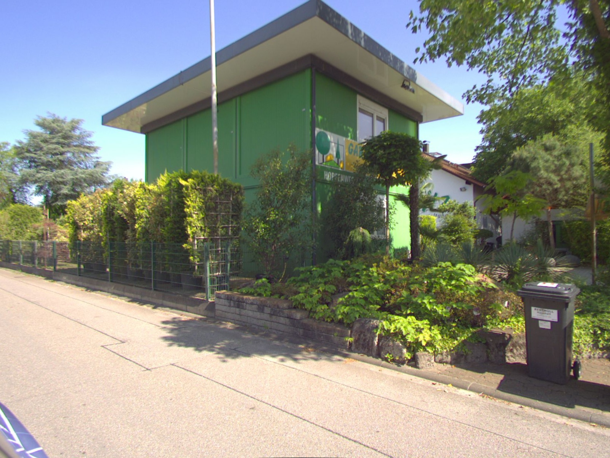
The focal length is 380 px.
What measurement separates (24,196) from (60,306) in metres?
56.8

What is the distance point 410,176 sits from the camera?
31.9 feet

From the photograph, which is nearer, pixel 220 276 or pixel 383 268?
pixel 383 268

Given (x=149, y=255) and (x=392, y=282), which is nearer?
(x=392, y=282)

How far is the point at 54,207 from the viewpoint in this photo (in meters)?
52.1

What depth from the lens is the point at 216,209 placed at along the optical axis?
797 centimetres

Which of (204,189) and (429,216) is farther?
(429,216)

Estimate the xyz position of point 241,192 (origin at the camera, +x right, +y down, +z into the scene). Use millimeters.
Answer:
(-1402, -780, 8377)

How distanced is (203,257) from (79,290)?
5948 millimetres

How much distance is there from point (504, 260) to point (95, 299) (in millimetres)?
9301

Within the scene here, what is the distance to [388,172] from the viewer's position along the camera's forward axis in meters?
9.98

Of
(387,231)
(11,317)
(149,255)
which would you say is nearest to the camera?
(11,317)

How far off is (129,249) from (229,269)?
3.66 meters

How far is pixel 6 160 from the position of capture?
174ft

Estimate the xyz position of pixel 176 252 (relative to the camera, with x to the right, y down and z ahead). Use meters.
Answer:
(-2.83, 0.50, 8.36)

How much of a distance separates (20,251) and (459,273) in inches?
746

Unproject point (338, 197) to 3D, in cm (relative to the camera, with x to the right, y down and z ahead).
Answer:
(79, -72, 898)

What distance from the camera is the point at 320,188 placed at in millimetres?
9823

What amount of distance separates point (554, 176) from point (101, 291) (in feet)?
57.7

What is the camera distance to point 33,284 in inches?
501

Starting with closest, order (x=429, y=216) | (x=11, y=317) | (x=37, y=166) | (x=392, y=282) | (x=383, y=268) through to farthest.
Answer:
(x=392, y=282) < (x=383, y=268) < (x=11, y=317) < (x=429, y=216) < (x=37, y=166)

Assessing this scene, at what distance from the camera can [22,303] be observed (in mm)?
8973

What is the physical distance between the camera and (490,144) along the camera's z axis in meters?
26.6
